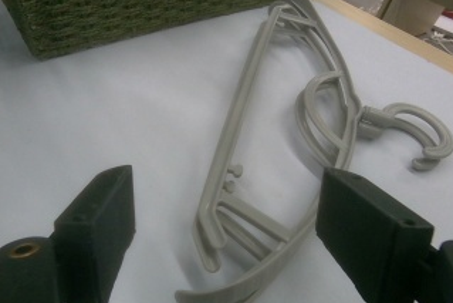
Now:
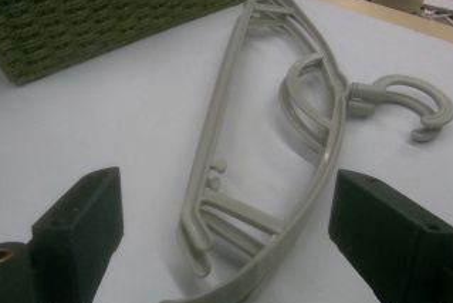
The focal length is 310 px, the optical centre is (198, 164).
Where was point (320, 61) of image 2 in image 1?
[336, 80]
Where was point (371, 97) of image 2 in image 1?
[380, 122]
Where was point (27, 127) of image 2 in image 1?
[48, 104]
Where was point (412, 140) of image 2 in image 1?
[412, 167]
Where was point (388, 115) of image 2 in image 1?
[393, 141]
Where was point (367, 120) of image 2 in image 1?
[372, 142]
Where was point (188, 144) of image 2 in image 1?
[204, 143]
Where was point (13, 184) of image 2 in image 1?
[33, 160]
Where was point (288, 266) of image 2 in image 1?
[288, 271]
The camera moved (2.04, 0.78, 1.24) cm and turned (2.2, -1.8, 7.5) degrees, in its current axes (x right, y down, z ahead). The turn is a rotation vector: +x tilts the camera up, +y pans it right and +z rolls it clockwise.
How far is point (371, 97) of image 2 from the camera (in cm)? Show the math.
In image 1: (380, 122)
Lens distortion: small
Without the rotation = (380, 122) rotated by (-2.2, 1.8, -7.5) degrees = (386, 109)
Parallax in x = 386 - 371 = 15 px
Pixels from centre = 386 - 198 = 188 px
Depth = (focal length * move right - pixels from centre * move ahead) / parallax = (310 * 2.04 - 188 * 1.24) / 15 = (632.4 - 233.12) / 15 = 399.28 / 15 = 26.6 cm
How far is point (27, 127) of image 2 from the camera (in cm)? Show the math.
In image 1: (48, 104)
Lens distortion: small
Without the rotation = (48, 104) rotated by (-2.2, 1.8, -7.5) degrees = (55, 136)
Parallax in x = 55 - 27 = 28 px
Pixels from centre = 55 - 198 = -143 px
Depth = (focal length * move right - pixels from centre * move ahead) / parallax = (310 * 2.04 - (-143) * 1.24) / 28 = (632.4 - (-177.32)) / 28 = 809.72 / 28 = 28.9 cm
